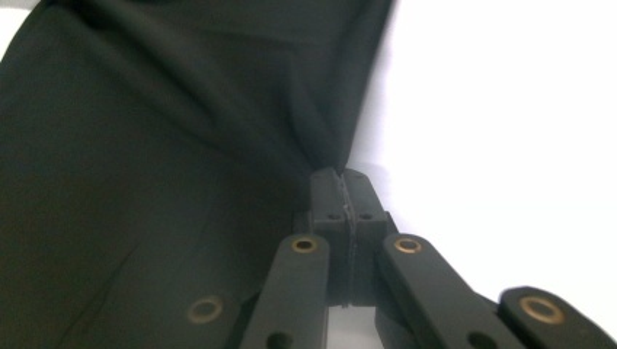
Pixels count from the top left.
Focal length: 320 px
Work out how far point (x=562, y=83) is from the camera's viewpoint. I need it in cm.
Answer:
Roughly 14.3 centimetres.
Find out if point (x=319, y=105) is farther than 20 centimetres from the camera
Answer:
No
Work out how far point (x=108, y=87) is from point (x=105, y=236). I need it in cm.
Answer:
Roughly 8.3 centimetres in a straight line.
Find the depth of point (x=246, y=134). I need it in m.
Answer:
Approximately 0.154 metres.
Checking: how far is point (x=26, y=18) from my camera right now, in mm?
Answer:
Point (x=26, y=18) sits about 194 millimetres away.
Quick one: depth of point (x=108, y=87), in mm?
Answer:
Estimated at 173 millimetres.
